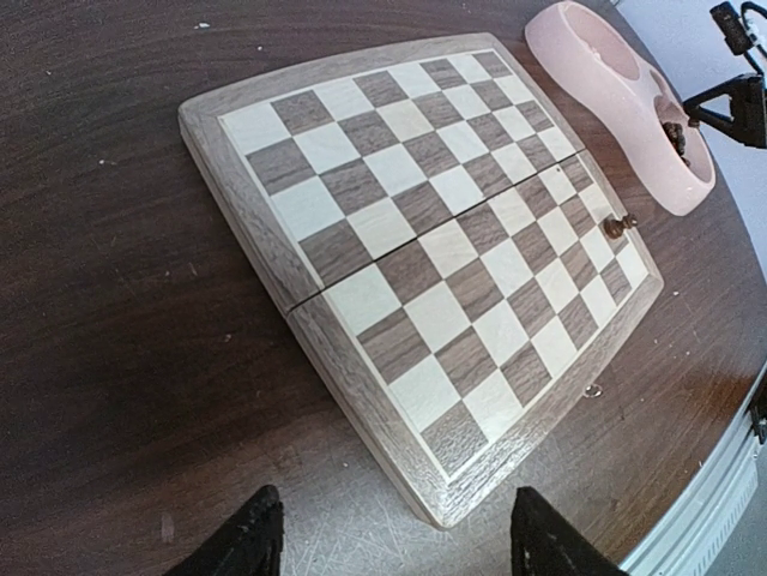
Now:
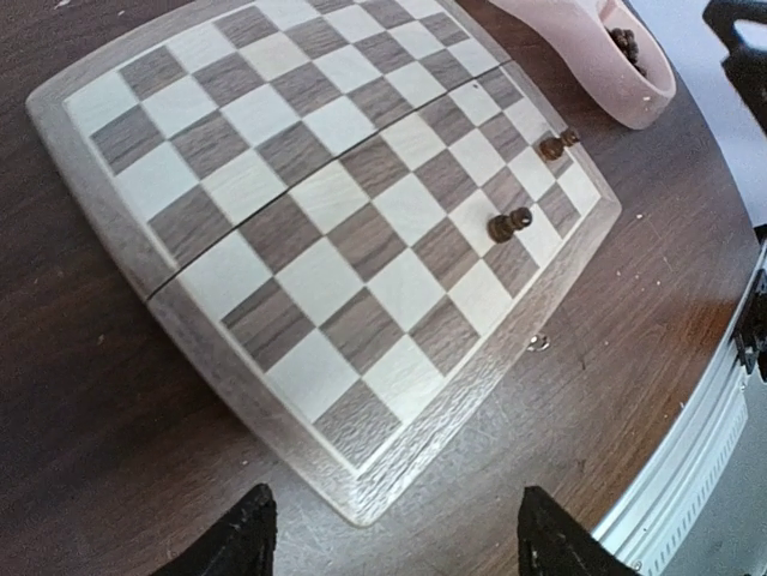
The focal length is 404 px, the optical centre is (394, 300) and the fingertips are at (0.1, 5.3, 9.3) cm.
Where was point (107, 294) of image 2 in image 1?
[240, 298]
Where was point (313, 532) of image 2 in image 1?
[393, 534]
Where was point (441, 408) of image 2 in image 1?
[518, 433]
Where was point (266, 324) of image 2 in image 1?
[393, 345]
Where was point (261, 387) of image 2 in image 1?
[384, 396]
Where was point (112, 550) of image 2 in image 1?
[197, 534]
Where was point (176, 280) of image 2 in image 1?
[321, 296]
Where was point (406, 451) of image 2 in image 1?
[488, 466]
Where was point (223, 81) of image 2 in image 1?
[364, 133]
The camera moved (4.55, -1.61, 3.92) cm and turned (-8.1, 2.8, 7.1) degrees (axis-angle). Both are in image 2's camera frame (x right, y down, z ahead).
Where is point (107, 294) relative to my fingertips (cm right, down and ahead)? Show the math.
Match in image 1: (240, 298)
Lens distortion: too large to triangulate
Depth ~ 16.4 cm
Right of the camera ~ -14.1 cm
Down from the camera ~ -0.3 cm
Offset = (right, down, depth) - fingertips = (-14.1, -0.3, 16.4) - (0.1, 5.3, 9.3) = (-14.2, -5.6, 7.1) cm
Between the fingers? no
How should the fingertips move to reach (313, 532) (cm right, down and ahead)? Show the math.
Match in image 1: (393, 534)
Lens distortion: too large to triangulate
Depth ~ 18.1 cm
Right of the camera ~ -4.2 cm
Down from the camera ~ 11.9 cm
Offset = (right, down, depth) - fingertips = (-4.2, 11.9, 18.1) - (0.1, 5.3, 9.3) = (-4.3, 6.6, 8.8) cm
Between the fingers? no
